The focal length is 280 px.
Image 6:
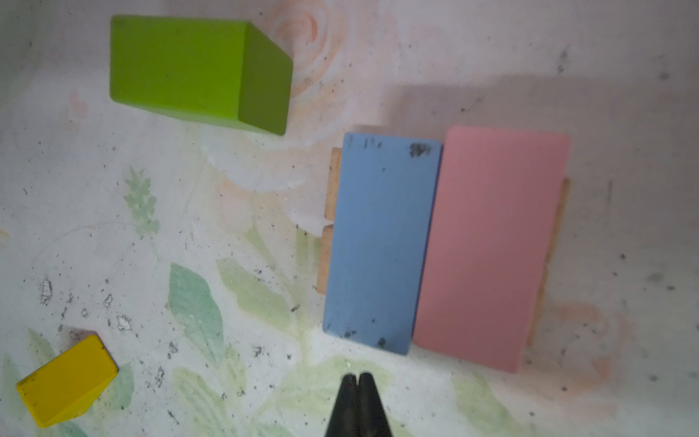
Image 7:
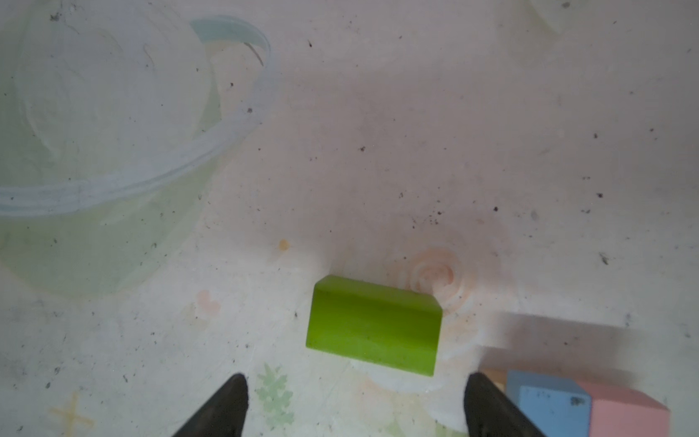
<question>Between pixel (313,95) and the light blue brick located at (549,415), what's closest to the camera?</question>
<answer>The light blue brick located at (549,415).</answer>
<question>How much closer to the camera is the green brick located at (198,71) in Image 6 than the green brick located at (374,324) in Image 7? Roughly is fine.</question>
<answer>0.03 m.</answer>
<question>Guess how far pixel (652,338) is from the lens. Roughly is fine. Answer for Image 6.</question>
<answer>Approx. 0.09 m.</answer>
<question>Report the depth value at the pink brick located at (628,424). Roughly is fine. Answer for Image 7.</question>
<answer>Approx. 0.11 m.</answer>
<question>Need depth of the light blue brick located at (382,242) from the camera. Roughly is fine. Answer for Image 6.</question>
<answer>Approx. 0.08 m.</answer>
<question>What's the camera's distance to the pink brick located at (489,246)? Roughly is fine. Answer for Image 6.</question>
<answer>Approx. 0.07 m.</answer>
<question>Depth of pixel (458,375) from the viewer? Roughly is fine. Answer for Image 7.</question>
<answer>Approx. 0.15 m.</answer>
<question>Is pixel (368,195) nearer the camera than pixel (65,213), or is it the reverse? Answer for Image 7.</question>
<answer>Pixel (368,195).</answer>
